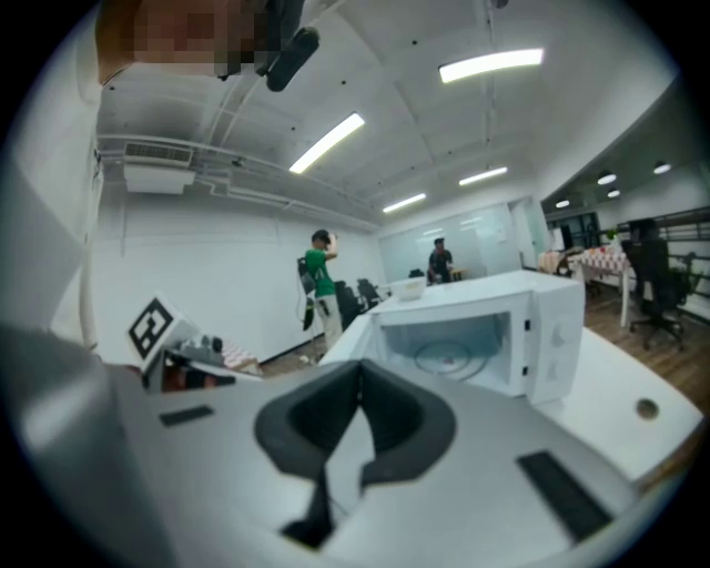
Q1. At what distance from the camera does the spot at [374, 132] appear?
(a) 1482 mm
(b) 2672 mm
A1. b

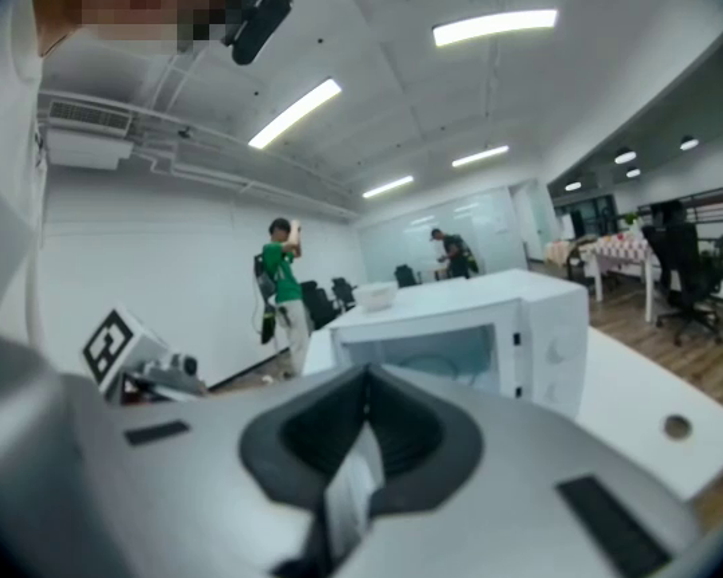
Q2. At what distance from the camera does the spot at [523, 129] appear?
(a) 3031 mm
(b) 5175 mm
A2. a

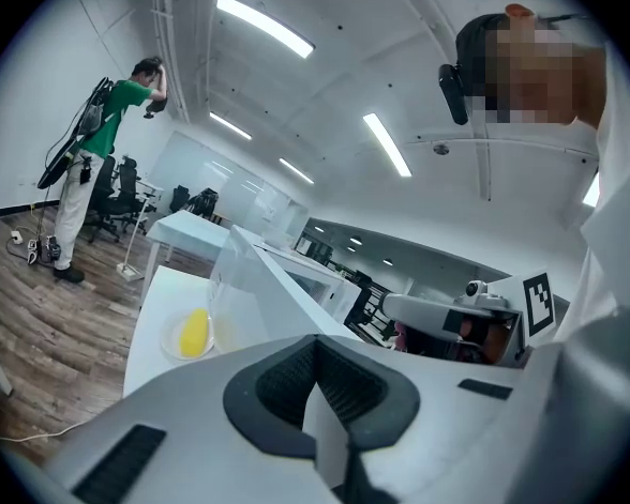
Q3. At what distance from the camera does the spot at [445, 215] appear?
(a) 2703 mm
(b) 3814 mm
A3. a

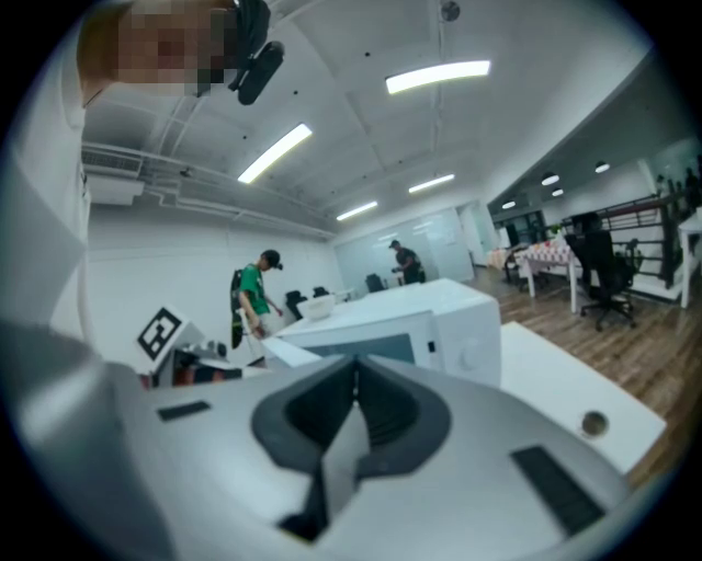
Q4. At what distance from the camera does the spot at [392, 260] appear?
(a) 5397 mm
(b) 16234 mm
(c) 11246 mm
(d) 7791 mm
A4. a

